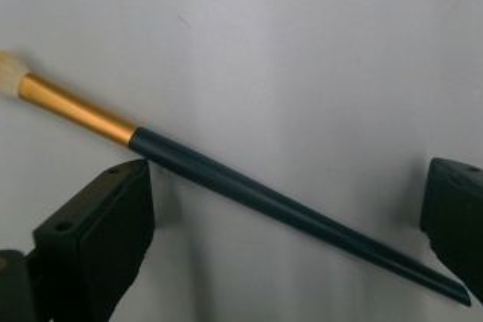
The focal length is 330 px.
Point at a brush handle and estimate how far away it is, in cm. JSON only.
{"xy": [239, 189], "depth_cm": 9.6}
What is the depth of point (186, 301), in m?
0.103
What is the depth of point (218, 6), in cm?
9.7
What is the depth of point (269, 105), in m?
0.099
